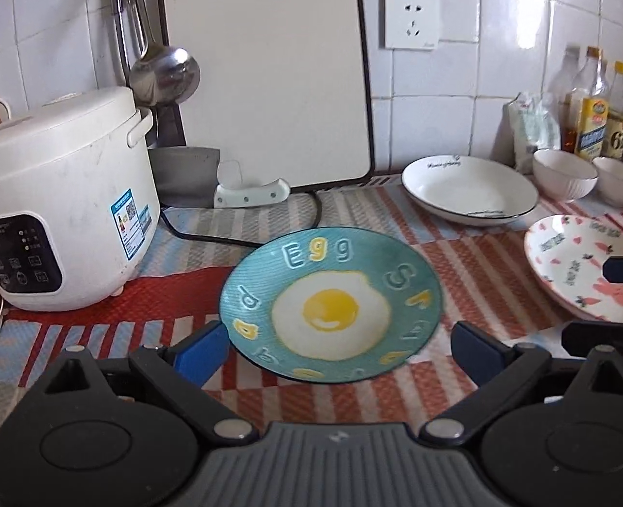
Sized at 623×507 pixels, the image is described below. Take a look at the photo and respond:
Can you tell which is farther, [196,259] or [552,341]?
[196,259]

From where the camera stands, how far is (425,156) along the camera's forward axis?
57.2 cm

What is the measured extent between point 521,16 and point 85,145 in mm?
644

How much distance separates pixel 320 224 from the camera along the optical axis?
1.509 feet

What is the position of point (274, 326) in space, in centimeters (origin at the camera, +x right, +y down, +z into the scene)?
(-3.4, 6.5, 31.8)

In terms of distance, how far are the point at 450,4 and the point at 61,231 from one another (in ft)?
1.905

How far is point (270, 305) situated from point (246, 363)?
6.5cm

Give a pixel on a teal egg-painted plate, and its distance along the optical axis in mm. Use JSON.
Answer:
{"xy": [333, 309], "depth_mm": 328}

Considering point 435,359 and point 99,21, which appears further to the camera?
point 99,21

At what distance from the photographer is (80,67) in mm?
408

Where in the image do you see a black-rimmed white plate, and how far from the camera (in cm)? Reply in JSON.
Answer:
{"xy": [468, 188], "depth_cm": 50.2}

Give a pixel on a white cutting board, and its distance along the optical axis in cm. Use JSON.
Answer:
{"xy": [264, 81], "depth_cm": 44.1}

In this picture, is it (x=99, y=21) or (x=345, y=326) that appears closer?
(x=345, y=326)

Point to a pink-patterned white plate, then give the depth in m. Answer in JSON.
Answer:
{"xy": [593, 264], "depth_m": 0.335}

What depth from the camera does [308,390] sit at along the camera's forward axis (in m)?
0.270

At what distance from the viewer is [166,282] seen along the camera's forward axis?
0.385m

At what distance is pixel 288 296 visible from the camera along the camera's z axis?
1.138 ft

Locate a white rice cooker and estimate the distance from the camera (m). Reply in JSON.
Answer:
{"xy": [61, 192], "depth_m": 0.265}

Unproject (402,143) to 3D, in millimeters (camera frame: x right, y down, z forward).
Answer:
(147, -178, 554)

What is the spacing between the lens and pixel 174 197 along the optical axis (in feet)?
1.688

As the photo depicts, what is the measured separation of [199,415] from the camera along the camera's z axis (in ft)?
0.217

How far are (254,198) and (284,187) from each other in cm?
4.5
